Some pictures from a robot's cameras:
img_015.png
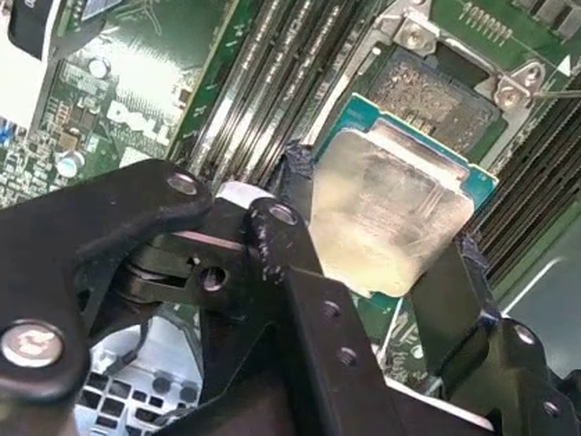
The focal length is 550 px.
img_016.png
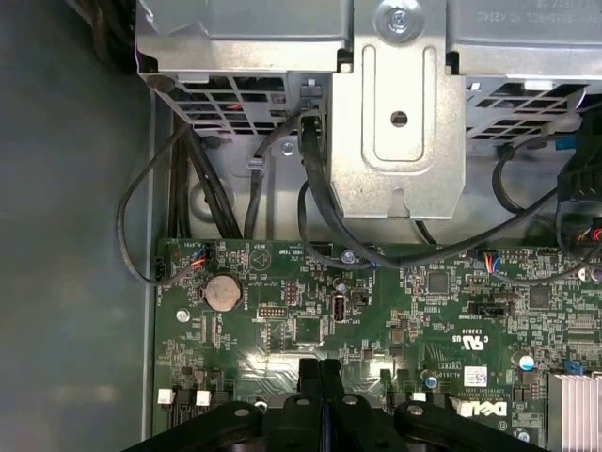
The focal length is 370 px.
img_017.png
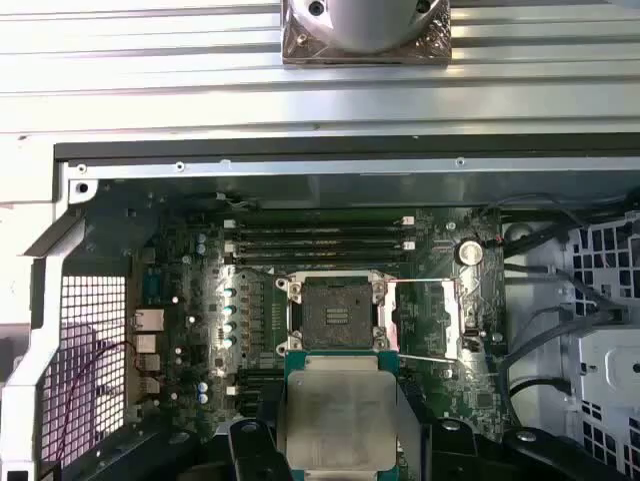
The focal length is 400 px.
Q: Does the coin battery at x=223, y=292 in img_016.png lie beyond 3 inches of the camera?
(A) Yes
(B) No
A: A
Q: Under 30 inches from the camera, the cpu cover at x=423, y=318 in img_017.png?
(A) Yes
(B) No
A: A
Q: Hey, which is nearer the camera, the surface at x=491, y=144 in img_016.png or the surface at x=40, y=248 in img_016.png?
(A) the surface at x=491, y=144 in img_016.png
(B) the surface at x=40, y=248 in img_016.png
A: B
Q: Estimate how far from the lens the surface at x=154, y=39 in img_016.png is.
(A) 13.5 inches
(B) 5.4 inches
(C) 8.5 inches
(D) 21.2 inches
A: B
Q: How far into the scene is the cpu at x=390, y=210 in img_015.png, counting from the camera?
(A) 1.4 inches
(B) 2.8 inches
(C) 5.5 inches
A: C
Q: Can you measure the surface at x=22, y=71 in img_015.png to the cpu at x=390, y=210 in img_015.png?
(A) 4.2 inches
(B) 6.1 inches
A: B
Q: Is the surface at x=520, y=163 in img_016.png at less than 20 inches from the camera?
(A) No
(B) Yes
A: B
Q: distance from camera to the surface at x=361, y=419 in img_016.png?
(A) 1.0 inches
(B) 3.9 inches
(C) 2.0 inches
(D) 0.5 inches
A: B
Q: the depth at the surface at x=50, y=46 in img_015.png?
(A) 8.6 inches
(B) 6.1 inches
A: B
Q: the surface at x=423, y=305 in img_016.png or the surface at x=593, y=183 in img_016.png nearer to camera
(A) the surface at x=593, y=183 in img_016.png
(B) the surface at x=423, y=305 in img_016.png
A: A
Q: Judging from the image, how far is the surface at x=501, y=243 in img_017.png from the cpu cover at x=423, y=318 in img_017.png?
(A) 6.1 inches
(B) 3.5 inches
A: B
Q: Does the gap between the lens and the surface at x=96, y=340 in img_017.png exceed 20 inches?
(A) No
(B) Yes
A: A
